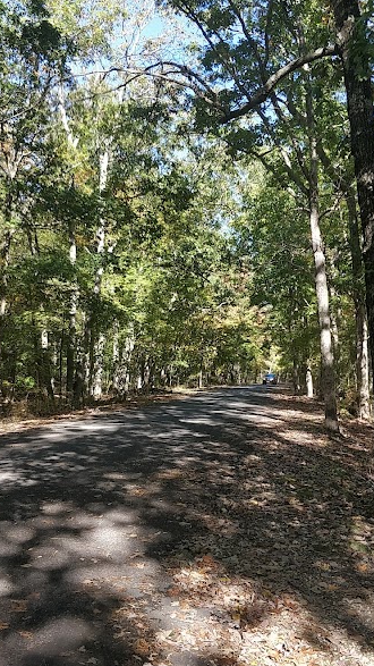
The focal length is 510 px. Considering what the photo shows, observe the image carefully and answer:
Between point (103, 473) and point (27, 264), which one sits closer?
point (103, 473)

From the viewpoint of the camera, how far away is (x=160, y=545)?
205 inches

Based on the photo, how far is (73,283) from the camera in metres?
16.1

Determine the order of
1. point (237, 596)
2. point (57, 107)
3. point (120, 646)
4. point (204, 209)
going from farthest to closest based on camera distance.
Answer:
point (204, 209)
point (57, 107)
point (237, 596)
point (120, 646)

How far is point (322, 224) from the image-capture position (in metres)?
20.1

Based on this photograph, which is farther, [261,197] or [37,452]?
[261,197]

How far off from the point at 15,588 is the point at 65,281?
12683mm

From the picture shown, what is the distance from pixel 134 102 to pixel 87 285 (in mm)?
6689

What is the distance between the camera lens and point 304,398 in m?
26.0

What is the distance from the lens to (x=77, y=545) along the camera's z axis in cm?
497

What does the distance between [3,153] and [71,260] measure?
3.68 m

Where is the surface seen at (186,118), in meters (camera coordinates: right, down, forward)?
(-0.01, -5.16, 12.36)

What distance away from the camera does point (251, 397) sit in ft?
80.3

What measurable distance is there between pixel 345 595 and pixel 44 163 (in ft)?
46.7

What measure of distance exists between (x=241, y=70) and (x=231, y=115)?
480 centimetres

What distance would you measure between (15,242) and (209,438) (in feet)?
45.8

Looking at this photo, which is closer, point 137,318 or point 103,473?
point 103,473

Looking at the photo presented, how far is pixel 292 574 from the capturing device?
4941 millimetres

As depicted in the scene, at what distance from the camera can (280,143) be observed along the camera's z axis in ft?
44.5

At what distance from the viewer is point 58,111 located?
17.4 metres

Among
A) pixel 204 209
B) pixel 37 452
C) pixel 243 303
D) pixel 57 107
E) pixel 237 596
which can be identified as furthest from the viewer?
pixel 243 303

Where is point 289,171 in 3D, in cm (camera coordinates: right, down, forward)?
(263, -412, 1310)

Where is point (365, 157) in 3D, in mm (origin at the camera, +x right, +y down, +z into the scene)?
(2219, -2182, 6339)
